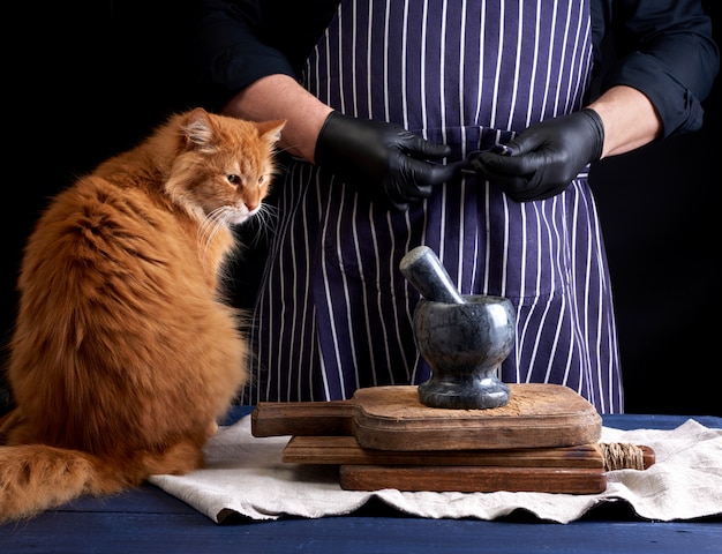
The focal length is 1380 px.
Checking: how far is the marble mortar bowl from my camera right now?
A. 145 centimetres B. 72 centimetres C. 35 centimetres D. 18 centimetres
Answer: A.
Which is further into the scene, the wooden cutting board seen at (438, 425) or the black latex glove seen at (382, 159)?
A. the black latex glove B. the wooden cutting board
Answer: A.
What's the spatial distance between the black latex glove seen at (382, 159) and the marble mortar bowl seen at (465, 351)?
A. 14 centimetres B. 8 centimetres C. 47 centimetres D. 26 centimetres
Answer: C.
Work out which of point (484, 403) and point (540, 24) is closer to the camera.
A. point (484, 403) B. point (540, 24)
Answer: A.
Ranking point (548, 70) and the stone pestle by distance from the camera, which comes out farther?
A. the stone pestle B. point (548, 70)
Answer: B.
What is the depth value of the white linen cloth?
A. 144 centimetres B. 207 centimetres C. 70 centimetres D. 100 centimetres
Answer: A.
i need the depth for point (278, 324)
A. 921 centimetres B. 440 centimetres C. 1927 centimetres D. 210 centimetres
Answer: D.
